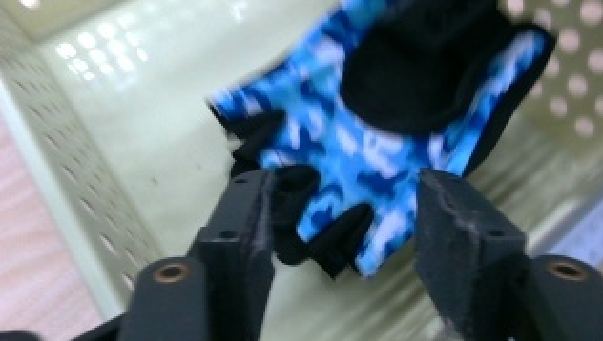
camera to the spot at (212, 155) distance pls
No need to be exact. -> 22 cm
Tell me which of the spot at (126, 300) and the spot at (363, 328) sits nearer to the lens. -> The spot at (126, 300)
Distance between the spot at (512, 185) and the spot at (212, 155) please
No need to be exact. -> 15 cm
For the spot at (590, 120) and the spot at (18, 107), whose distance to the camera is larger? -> The spot at (590, 120)
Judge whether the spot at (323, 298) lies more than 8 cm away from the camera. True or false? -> True
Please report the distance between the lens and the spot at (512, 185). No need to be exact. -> 20 cm
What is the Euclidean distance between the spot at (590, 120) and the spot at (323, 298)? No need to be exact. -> 15 cm
